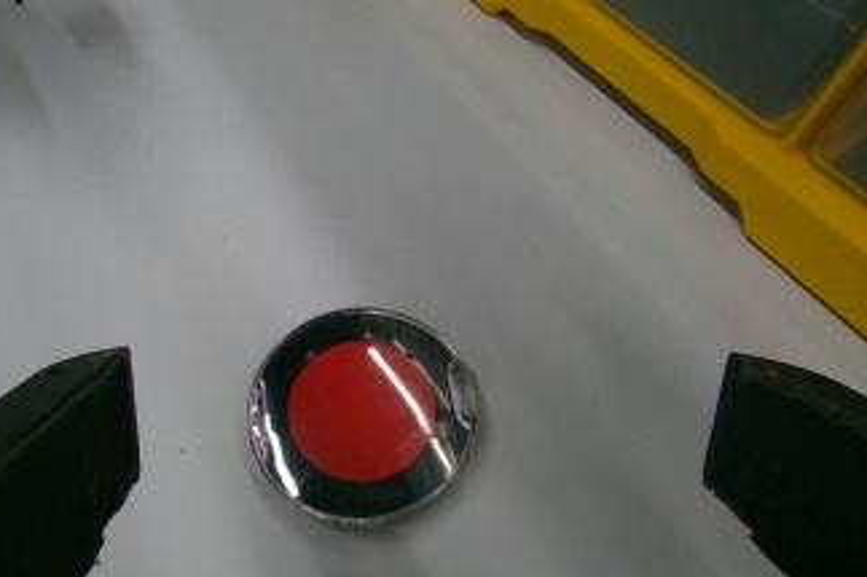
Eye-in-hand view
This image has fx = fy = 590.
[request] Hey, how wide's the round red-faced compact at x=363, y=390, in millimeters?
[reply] 59 millimeters.
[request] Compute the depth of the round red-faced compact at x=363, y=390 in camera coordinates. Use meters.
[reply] 0.162 meters.
